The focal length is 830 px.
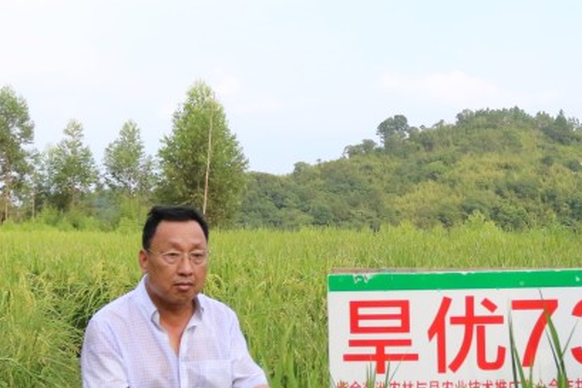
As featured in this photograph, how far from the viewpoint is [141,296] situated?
250 centimetres

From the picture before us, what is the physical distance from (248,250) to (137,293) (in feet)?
28.7

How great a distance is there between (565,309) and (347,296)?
642mm

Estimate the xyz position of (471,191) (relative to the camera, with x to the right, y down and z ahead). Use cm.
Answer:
(841, -14, 3799)

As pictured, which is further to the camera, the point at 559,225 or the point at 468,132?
the point at 468,132

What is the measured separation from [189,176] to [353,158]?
1453cm

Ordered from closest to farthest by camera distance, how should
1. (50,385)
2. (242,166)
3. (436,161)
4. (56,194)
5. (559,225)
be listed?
(50,385), (559,225), (242,166), (436,161), (56,194)

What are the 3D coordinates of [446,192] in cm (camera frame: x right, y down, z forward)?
(720, -7, 3798)

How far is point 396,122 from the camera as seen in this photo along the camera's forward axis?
72.6 m

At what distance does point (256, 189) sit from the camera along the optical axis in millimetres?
47770

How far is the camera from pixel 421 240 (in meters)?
11.4

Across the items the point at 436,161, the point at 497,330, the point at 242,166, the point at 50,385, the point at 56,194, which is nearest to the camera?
the point at 497,330

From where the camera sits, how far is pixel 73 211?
161ft

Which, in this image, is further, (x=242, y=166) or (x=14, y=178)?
(x=14, y=178)

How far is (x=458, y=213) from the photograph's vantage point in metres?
28.7

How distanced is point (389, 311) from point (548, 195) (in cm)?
3583

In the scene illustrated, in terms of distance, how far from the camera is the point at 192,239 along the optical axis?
8.07 ft

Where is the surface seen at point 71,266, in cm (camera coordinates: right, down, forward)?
(-244, 84, 985)

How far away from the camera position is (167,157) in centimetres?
4006

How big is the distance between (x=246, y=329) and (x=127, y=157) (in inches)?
2541

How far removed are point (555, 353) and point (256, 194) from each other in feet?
149

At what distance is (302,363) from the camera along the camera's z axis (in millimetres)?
3510

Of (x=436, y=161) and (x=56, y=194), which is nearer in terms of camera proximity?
(x=436, y=161)
